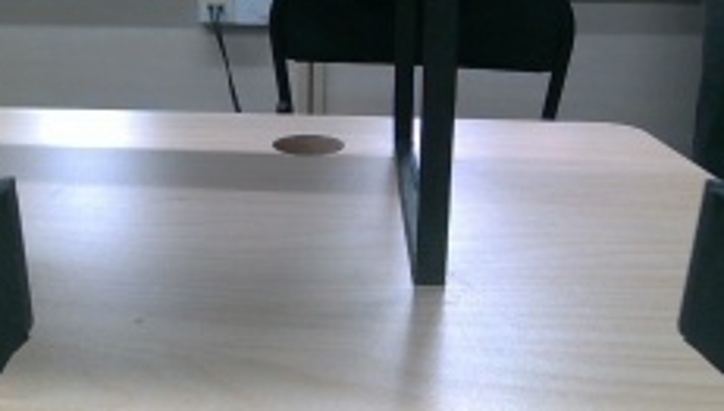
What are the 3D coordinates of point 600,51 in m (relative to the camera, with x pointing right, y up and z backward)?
(0.480, 0.315, -1.425)

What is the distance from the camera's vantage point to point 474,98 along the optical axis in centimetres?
136.5

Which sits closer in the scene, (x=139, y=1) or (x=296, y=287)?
(x=296, y=287)

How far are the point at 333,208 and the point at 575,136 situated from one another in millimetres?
250

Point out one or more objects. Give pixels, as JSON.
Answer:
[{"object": "black chair", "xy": [421, 17]}]

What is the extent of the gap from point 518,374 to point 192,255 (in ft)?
0.500

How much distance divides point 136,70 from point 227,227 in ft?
3.857

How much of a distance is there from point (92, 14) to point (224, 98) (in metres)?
0.329

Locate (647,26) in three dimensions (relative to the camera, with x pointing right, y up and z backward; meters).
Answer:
(0.567, 0.360, -1.408)

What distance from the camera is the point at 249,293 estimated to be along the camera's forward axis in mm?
282

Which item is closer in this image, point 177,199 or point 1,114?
point 177,199

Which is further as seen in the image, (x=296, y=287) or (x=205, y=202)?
(x=205, y=202)

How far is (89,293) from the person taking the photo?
0.895 ft

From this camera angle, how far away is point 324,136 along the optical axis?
0.515 metres

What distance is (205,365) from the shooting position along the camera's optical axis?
0.764 feet

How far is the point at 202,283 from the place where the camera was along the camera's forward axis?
28.7cm

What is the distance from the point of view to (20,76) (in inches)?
55.51

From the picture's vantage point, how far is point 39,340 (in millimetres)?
239
